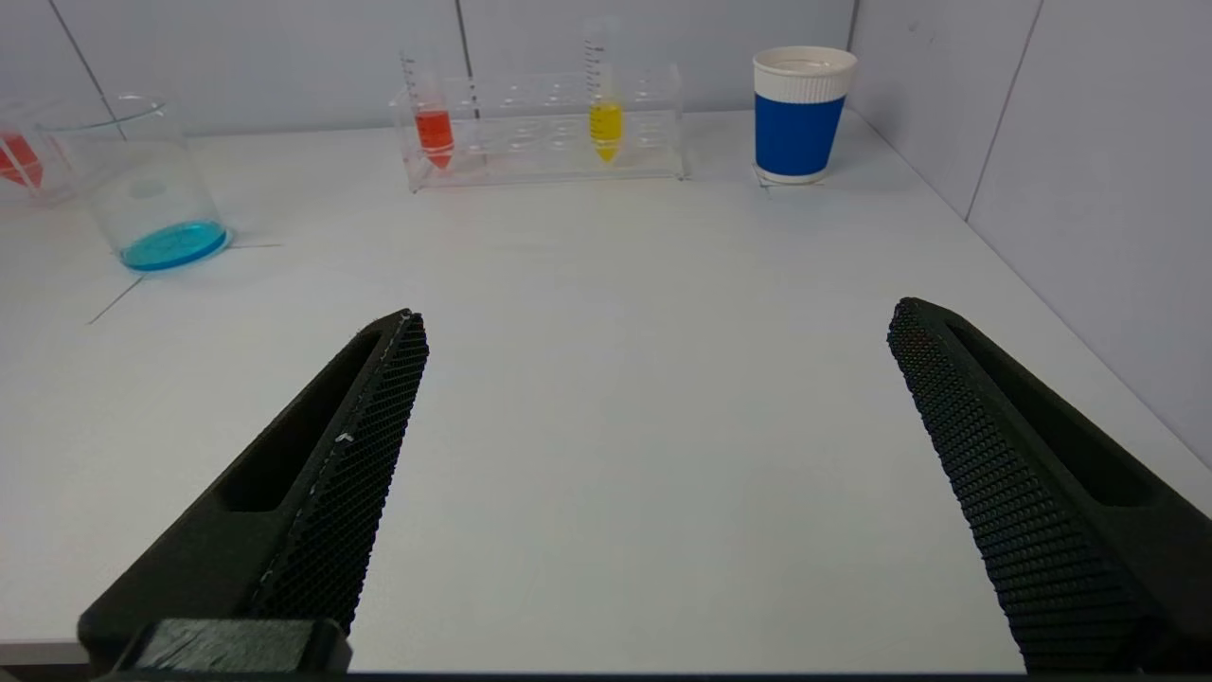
Filling the blank in 'the cup is to the ___ of the test tube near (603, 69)', which word makes it true, left or right? right
If the test tube's image x-coordinate (increasing rightward) were mistakenly reported using the cup's, would the value be too large or too small? too large
